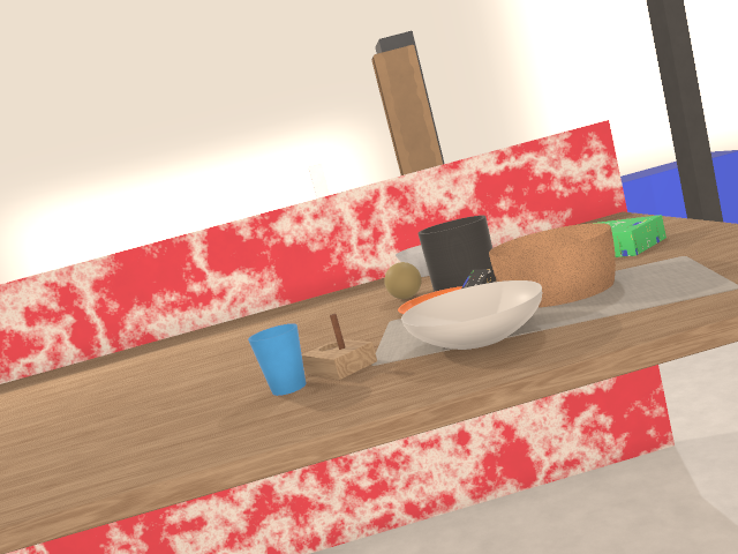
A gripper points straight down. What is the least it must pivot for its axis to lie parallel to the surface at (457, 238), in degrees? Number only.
1
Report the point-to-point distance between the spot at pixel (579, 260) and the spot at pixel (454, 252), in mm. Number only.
302
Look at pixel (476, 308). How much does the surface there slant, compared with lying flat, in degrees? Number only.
40
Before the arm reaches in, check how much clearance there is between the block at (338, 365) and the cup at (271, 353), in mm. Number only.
15
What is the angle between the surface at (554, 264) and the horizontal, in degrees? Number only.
87
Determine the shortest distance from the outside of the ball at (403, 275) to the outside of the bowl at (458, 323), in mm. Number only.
266
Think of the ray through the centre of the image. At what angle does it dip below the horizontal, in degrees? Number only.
9
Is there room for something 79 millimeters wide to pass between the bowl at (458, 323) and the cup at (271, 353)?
yes
